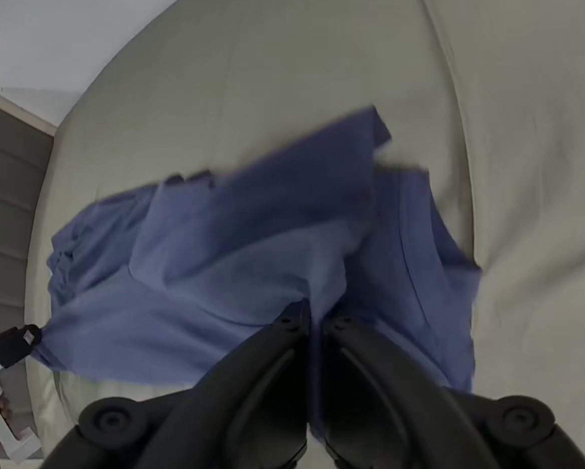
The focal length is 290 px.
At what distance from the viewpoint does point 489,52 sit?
0.487 ft

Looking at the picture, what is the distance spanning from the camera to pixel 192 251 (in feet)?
0.689

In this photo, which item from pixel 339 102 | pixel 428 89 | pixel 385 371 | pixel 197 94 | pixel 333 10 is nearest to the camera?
pixel 385 371

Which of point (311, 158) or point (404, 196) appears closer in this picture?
point (404, 196)

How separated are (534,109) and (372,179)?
12.5cm

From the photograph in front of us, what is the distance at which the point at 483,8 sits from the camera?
5.99 inches

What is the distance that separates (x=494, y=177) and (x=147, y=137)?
39.0 centimetres

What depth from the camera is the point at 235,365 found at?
0.244 feet

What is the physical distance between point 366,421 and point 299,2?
374mm

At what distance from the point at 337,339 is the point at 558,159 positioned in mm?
170

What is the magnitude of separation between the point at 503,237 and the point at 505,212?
1.5 cm

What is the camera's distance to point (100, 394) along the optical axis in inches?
11.78

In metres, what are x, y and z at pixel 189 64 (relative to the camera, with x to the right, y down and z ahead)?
(-0.150, -0.233, 0.337)

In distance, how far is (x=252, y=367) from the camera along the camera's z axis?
0.074 metres

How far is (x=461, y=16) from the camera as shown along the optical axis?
162 mm

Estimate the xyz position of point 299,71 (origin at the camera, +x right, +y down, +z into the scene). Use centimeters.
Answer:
(0.5, -14.8, 23.3)

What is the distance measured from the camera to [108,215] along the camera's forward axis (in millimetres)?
328

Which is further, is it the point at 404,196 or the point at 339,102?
the point at 339,102

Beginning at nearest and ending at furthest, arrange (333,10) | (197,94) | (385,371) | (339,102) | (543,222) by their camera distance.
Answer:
(385,371)
(543,222)
(339,102)
(333,10)
(197,94)

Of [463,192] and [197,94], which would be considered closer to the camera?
[463,192]

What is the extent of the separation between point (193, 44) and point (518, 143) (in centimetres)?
43.7

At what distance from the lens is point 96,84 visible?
60.3 centimetres

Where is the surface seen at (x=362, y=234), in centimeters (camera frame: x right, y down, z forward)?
(3.9, 0.0, 15.7)
